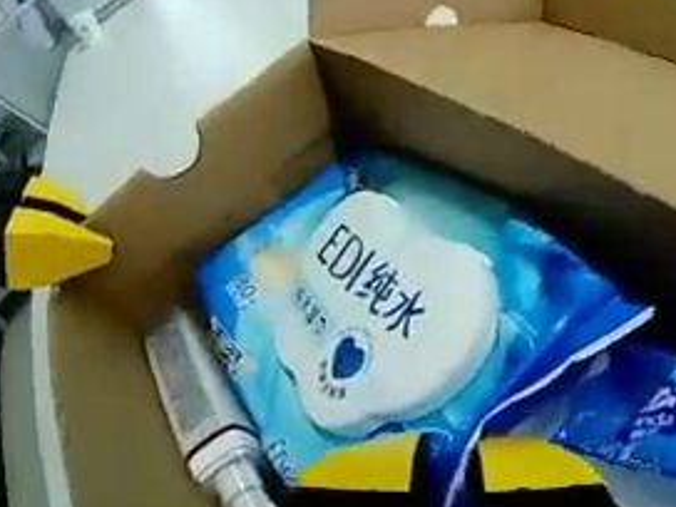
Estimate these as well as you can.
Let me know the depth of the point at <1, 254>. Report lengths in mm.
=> 177 millimeters
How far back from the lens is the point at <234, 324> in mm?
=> 217 millimeters
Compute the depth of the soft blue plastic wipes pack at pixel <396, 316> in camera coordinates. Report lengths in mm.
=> 155 millimeters
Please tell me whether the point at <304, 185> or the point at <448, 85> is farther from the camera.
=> the point at <304, 185>
